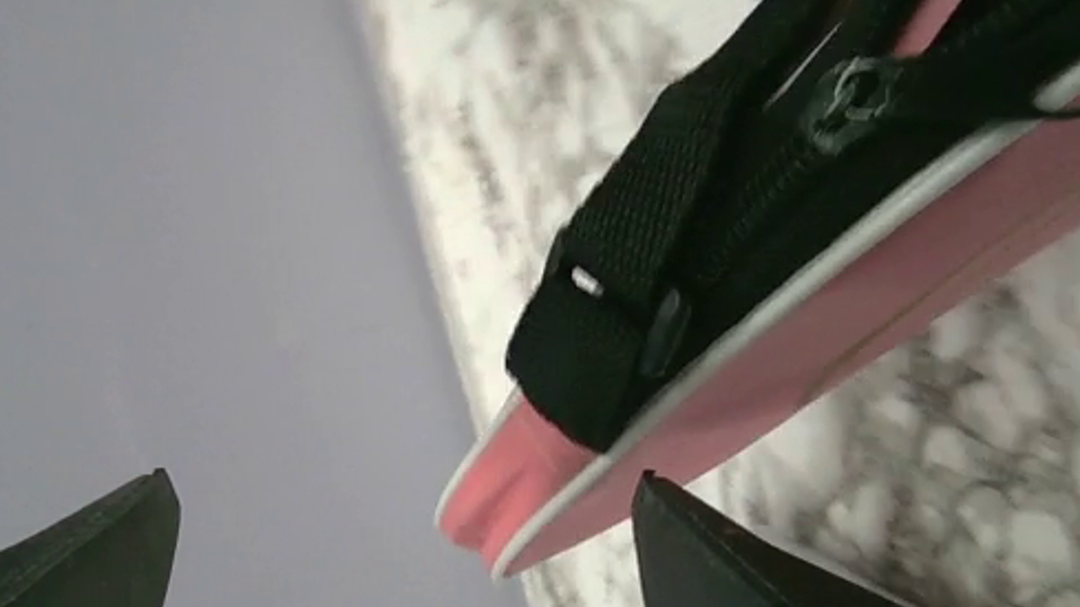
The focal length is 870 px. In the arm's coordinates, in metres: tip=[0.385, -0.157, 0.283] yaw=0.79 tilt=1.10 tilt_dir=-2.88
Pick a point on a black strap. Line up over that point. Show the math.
Black strap: pixel (619, 329)
Where the gripper would land: (651, 430)
Error right in the image ≈ -0.003 m
Error up in the image ≈ 0.022 m
Image right, in the arm's axes = (cos(yaw), sin(yaw)) = (cos(0.79), sin(0.79)) = (0.704, 0.710)
Image up, in the arm's axes = (-sin(yaw), cos(yaw)) = (-0.710, 0.704)
Move = error right · image right + error up · image up = -0.003 · (0.704, 0.710) + 0.022 · (-0.710, 0.704) = (-0.018, 0.013) m
Goal = tip + move = (0.385, -0.157) + (-0.018, 0.013) = (0.367, -0.144) m
Distance to move = √((-0.018)² + 0.013²) = 0.022 m
Lined up before the move (within 0.02 m)? 0.022 ≥ 0.02, so no
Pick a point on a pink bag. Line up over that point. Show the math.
Pink bag: pixel (1001, 69)
Where the gripper would land: (651, 430)
Error right in the image ≈ 0.039 m
Error up in the image ≈ 0.070 m
Image right, in the arm's axes = (cos(yaw), sin(yaw)) = (cos(0.79), sin(0.79)) = (0.704, 0.710)
Image up, in the arm's axes = (-sin(yaw), cos(yaw)) = (-0.710, 0.704)
Move = error right · image right + error up · image up = 0.039 · (0.704, 0.710) + 0.070 · (-0.710, 0.704) = (-0.022, 0.077) m
Goal = tip + move = (0.385, -0.157) + (-0.022, 0.077) = (0.363, -0.080) m
Distance to move = √((-0.022)² + 0.077²) = 0.080 m
Lined up before the move (within 0.02 m)? 0.080 ≥ 0.02, so no
